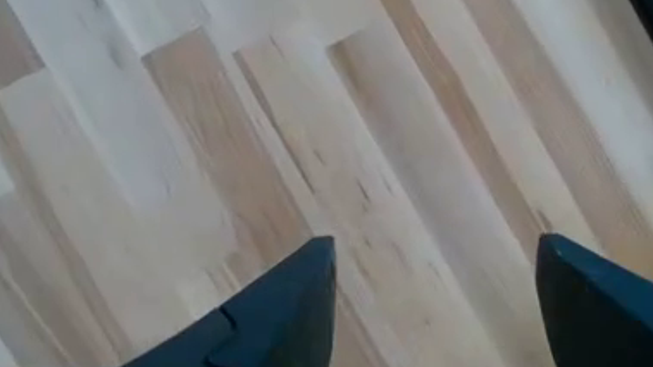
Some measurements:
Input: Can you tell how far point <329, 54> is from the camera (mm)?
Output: 324 millimetres
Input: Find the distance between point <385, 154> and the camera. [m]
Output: 0.325 metres
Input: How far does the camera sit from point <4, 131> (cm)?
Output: 31.4 centimetres
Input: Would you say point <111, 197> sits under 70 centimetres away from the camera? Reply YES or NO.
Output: YES
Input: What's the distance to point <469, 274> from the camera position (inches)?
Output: 12.9 inches
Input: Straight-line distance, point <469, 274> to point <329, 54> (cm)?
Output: 15.4 centimetres
